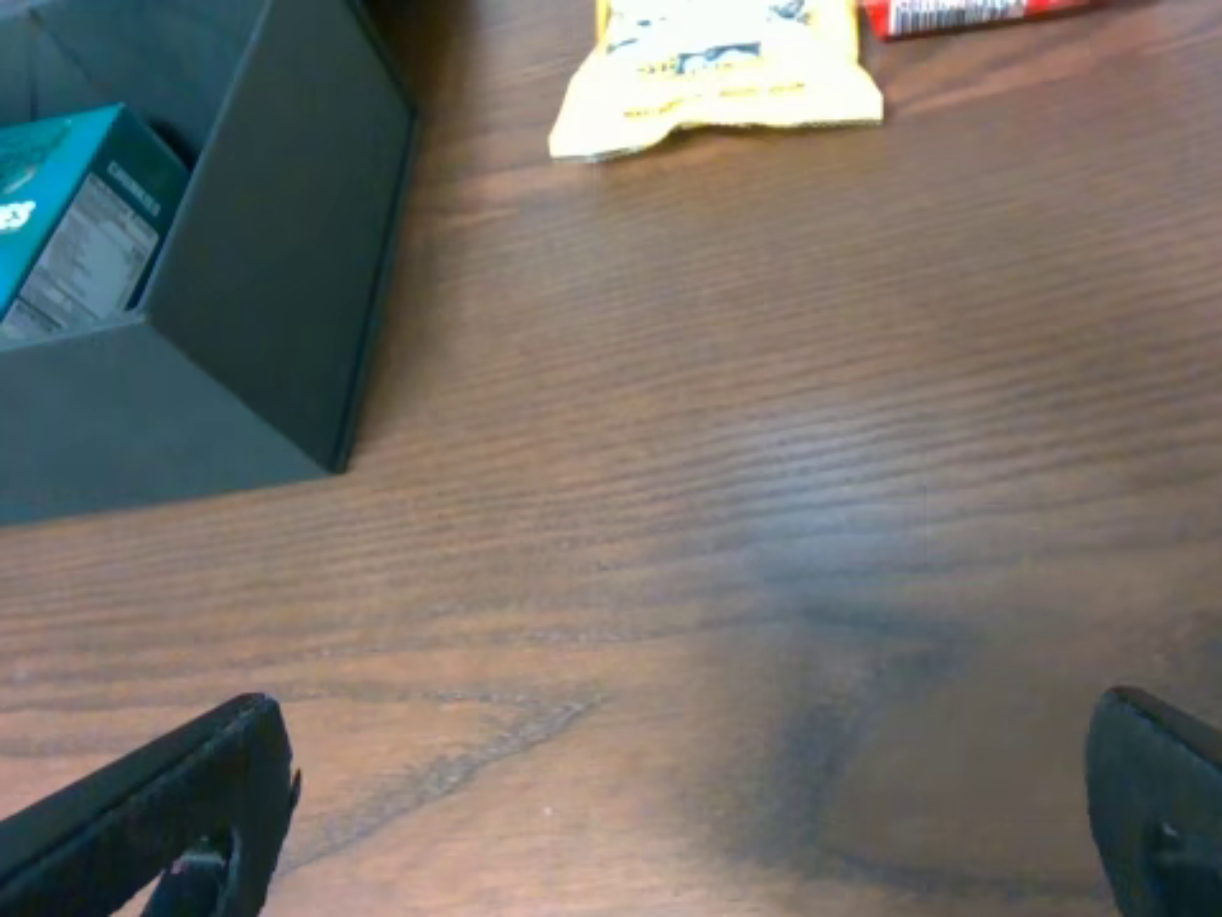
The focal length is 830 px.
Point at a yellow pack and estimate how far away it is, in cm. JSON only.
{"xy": [701, 62], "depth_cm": 27.6}
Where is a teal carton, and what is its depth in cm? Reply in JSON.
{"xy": [16, 263], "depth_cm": 28.2}
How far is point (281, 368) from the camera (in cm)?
23.4
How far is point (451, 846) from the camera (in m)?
0.189
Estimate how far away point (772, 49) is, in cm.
27.1
